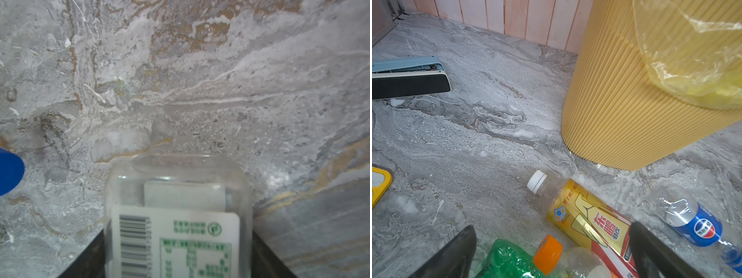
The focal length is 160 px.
Which object has the greater depth, the point at 301,129 or the point at 91,218? Use a full sentence.
Answer:
Measured from the camera, the farther of the point at 301,129 and the point at 91,218 is the point at 91,218.
Distance from the point at 302,221 to the point at 29,208, in centimetres? Use a full sentence.
Answer:
The straight-line distance between the point at 29,208 and the point at 302,221 is 21.6 cm.
Tell me the distance from the viewpoint to the point at 302,221. I need it in centimetres. Use a full sentence.
Answer:
From where the picture was taken, the point at 302,221 is about 9.1 cm away.
What's the z-distance of the point at 346,62 from the camera, in centimetres? Use a full sentence.
Answer:
The picture puts the point at 346,62 at a depth of 8.1 cm.
The point at 157,14 or the point at 45,73: which one is nearer the camera? Use a full sentence.
Answer:
In this photo, of the point at 157,14 and the point at 45,73, the one closer to the camera is the point at 157,14.
How far away from the viewer does the point at 29,208 sit, in centimetres? Use a full sentence.
Answer:
Along the camera's viewing axis, the point at 29,208 is 13.7 cm out.
